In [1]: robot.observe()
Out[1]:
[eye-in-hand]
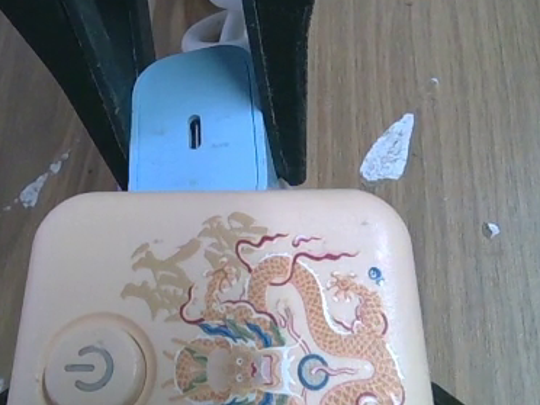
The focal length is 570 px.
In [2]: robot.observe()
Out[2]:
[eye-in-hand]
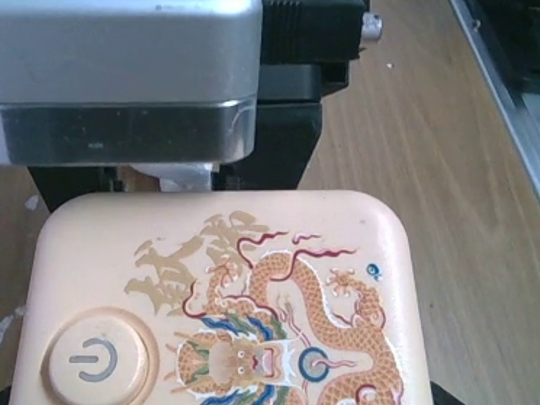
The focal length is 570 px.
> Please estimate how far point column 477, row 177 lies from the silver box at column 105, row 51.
278 mm
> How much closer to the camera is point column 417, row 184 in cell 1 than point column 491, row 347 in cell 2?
65 mm
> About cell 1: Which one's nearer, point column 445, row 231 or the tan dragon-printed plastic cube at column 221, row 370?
The tan dragon-printed plastic cube at column 221, row 370
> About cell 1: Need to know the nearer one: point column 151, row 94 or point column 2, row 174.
Point column 151, row 94
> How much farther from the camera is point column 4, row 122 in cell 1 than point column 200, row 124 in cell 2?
134 mm
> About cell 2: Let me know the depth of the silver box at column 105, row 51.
72 mm
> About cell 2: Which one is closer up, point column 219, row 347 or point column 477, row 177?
Point column 219, row 347
